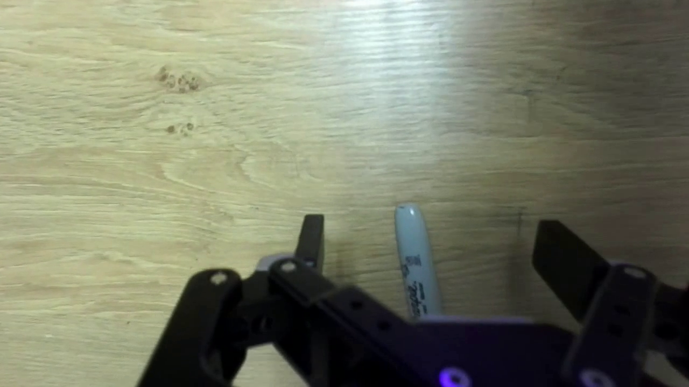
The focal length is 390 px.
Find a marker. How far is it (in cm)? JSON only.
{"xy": [424, 302], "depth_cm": 20.9}
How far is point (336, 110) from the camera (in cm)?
21.4
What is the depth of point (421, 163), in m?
0.213
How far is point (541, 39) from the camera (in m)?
0.196
